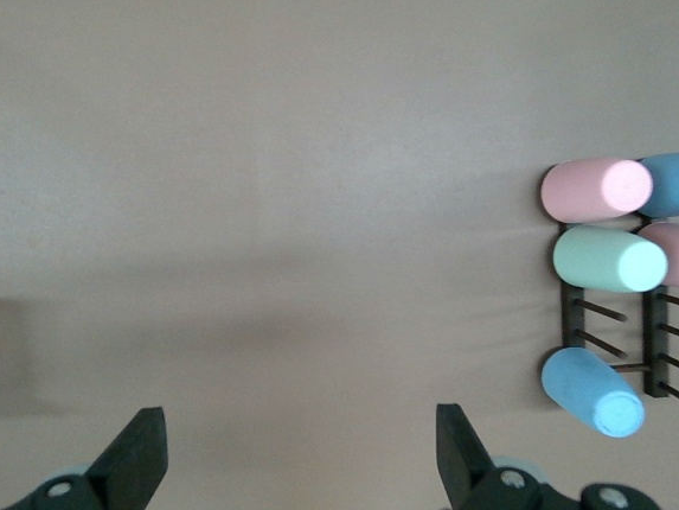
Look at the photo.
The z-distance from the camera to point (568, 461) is 24.4 inches.
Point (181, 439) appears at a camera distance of 24.3 inches.
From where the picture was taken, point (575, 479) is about 24.5 inches away.
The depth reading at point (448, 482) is 5.2 inches.
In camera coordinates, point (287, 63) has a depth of 22.2 inches.
